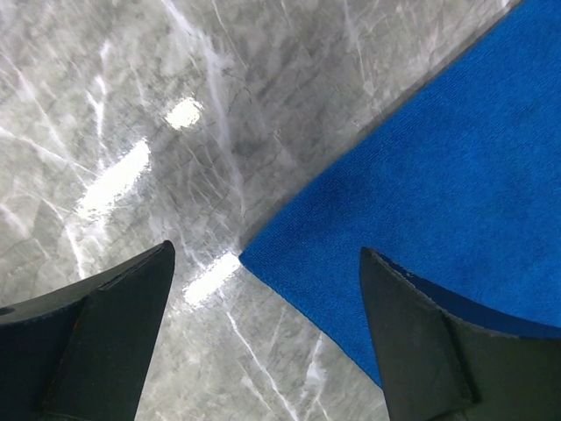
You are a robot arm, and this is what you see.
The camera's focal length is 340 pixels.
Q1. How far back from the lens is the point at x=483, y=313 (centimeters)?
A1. 7.9 centimeters

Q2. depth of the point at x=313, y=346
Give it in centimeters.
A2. 21.5 centimeters

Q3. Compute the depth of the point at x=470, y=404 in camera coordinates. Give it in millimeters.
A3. 66 millimeters

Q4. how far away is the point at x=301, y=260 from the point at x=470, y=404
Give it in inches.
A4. 5.1 inches

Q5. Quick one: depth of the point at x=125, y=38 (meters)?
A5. 0.147 meters

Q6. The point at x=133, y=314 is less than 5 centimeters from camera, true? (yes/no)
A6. no

